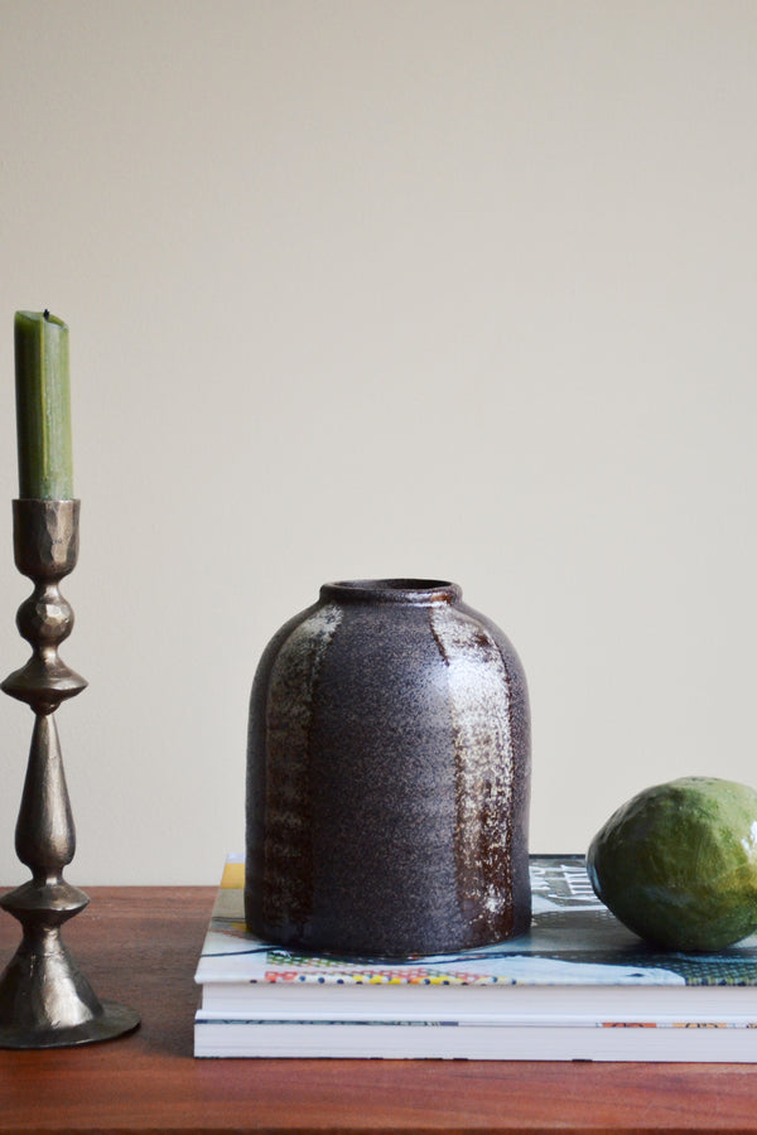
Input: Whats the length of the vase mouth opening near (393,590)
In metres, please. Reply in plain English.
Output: 0.066 m end to end.
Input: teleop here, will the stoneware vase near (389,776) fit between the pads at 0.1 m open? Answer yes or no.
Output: no
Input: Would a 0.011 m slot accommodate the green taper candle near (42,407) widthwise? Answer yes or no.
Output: no
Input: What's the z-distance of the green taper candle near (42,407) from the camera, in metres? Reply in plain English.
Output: I'd estimate 0.910 m.
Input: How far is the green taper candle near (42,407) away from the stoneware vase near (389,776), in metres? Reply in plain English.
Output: Around 0.226 m.
